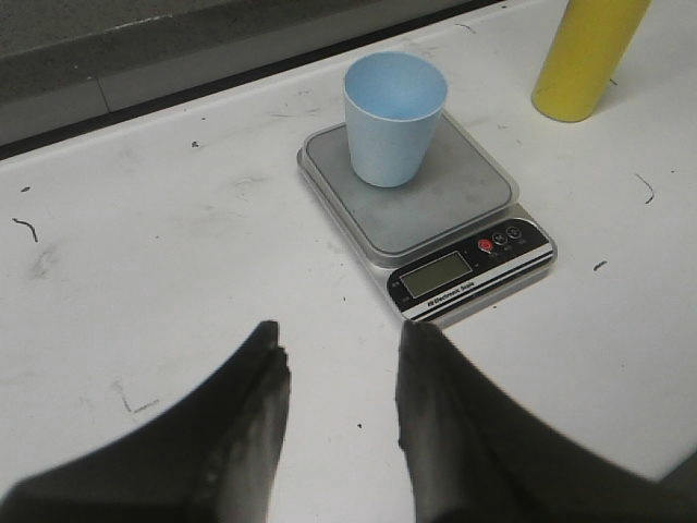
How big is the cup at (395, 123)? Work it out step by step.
Physical size ≈ 10.0 cm
Opposite edges: (395, 52), (395, 185)
Size in pixels = 185 - 52 = 133 px
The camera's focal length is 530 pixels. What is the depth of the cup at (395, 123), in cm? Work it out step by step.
Distance = focal length × physical size / size in pixels = 530 × 10.0 / 133 = 39.8 cm
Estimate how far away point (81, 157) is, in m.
0.490
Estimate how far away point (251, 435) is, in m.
0.086
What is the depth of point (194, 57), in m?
0.513
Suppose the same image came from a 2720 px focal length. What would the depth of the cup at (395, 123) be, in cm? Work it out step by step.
Distance = focal length × physical size / size in pixels = 2720 × 10.0 / 133 = 204.5 cm
